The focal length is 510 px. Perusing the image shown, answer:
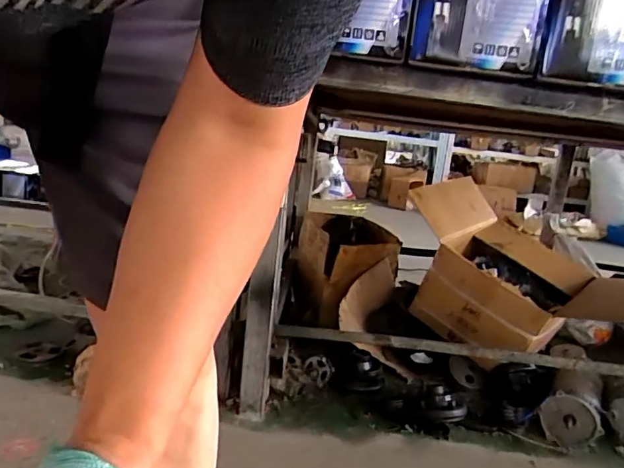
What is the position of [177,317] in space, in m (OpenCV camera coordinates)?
(-0.083, 0.052, 0.318)

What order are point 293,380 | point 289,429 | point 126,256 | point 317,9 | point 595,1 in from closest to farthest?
1. point 317,9
2. point 126,256
3. point 595,1
4. point 289,429
5. point 293,380

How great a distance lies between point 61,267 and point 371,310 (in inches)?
41.15

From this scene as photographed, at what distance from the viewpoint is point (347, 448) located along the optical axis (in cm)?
109.0

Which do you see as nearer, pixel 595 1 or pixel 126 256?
pixel 126 256

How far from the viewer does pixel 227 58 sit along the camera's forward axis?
0.312 metres

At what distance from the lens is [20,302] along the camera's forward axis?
127.9cm

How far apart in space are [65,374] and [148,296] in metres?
1.075

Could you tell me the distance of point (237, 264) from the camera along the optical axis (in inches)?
13.70

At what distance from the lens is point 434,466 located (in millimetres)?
1071

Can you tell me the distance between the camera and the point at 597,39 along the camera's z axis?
0.904m

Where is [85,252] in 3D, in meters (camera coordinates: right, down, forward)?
(-0.201, 0.017, 0.462)

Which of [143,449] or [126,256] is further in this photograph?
[126,256]

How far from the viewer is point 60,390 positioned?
1158 mm

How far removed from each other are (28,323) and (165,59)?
1195 mm

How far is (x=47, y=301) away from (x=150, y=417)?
1128 mm

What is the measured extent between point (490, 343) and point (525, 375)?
4.79 inches

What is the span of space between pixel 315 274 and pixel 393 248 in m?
0.259

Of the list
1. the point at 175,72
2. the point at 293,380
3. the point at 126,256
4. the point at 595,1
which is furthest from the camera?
the point at 293,380

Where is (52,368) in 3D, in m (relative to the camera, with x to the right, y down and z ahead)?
(-0.630, 0.326, 1.251)

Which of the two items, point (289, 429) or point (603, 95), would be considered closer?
point (603, 95)

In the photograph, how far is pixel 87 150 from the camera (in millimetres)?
445

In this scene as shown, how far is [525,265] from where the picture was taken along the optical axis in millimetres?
1503
